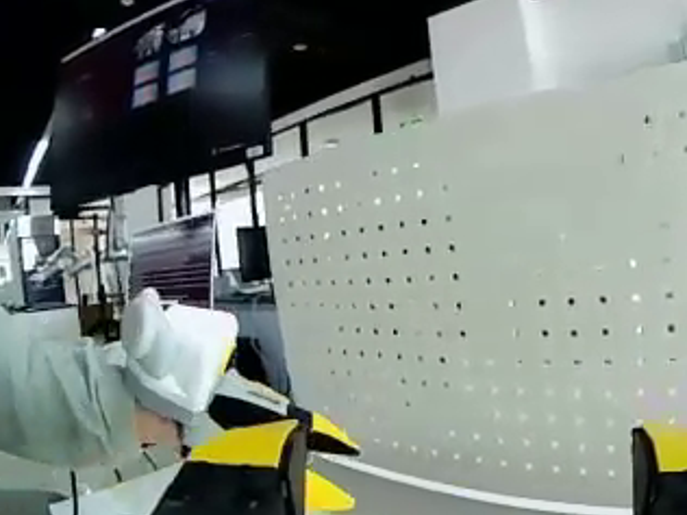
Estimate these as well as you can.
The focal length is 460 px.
Which is farther out, point (x=470, y=118) or point (x=183, y=350)?
=> Point (x=470, y=118) is further.
Which is farther out, point (x=181, y=492) or point (x=518, y=83)?
=> Point (x=518, y=83) is further.
Which is farther out, point (x=646, y=300) or point (x=581, y=433)?
=> Point (x=581, y=433) is further.
Say how far point (x=183, y=350) is from point (x=646, y=300). Answer in inches.
=> It comes to 12.5 inches.
Estimate the true distance between point (x=470, y=118) and point (x=581, y=433). Answer in inches.
=> The distance is about 11.1 inches.
